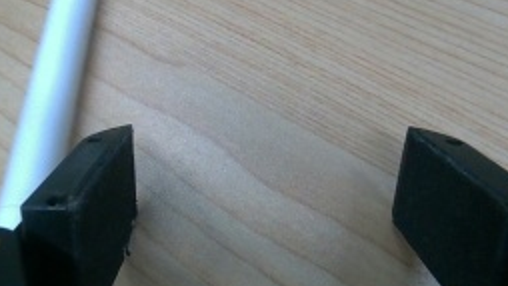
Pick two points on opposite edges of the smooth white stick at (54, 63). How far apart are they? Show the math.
Actual size ≈ 1.3 cm
Edges: (35, 58), (82, 71)
Apparent size = √((82 − 35)² + (71 − 58)²) = 49 px
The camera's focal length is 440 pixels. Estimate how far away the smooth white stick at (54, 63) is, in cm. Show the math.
Depth = focal length × actual size / apparent size = 440 × 1.3 / 49 = 11.7 cm
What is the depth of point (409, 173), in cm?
8.8
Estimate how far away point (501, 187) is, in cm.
6.7
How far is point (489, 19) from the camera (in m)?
0.14
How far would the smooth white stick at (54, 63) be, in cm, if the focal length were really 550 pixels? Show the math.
Depth = focal length × actual size / apparent size = 550 × 1.3 / 49 = 14.6 cm
